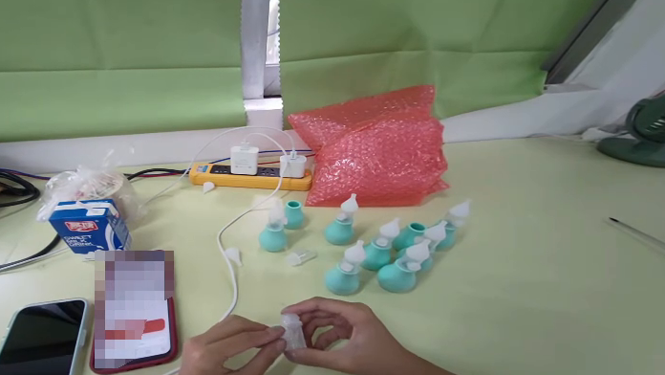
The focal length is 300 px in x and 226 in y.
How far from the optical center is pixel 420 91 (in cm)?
59.2

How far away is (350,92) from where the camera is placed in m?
0.596

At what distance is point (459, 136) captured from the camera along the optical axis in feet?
2.618

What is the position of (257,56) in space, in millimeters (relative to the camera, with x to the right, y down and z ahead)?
(-134, -314, 546)

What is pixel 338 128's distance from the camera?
21.71 inches

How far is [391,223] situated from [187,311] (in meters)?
0.260

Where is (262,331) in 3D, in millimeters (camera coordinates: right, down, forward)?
(-55, 157, 239)

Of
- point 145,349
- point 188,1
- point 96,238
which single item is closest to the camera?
point 145,349

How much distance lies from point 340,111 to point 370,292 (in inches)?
15.67

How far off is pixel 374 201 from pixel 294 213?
152mm

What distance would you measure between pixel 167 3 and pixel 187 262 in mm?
509

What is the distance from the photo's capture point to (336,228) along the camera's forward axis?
0.428 m

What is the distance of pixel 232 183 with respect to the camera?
0.504 metres

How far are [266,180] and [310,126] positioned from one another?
0.155 meters

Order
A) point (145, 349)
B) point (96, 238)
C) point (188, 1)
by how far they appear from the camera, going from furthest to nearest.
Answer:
point (188, 1), point (96, 238), point (145, 349)

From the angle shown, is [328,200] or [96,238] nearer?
[96,238]

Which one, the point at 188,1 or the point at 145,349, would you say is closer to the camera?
the point at 145,349

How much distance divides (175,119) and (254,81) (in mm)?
188

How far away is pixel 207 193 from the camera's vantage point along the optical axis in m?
0.489

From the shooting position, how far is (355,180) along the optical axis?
1.683 ft

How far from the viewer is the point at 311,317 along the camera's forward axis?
292 millimetres

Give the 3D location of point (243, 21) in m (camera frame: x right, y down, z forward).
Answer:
(-0.145, -0.364, 0.496)
